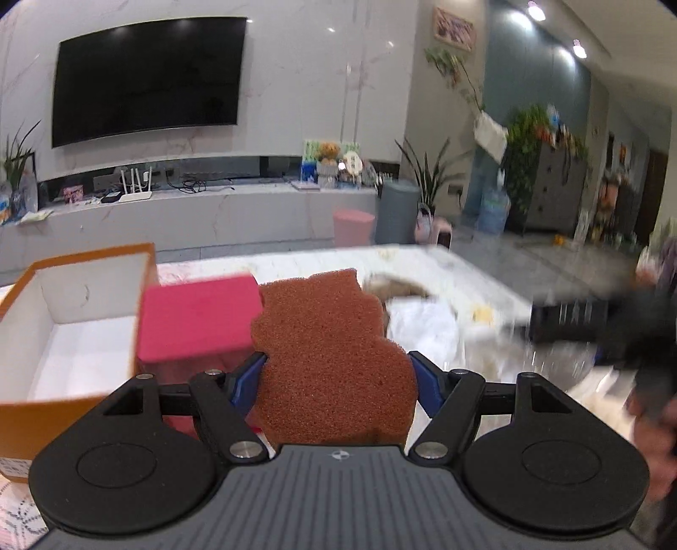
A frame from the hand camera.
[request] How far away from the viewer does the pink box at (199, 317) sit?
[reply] 0.25 meters
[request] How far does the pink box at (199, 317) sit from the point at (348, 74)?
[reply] 2.04 meters
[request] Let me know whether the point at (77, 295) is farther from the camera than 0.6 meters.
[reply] no
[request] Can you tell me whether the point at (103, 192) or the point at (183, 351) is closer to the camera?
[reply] the point at (183, 351)
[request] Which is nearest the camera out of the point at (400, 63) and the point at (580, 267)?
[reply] the point at (400, 63)
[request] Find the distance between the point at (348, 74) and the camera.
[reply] 1.74 meters
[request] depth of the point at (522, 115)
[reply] 2.27 meters
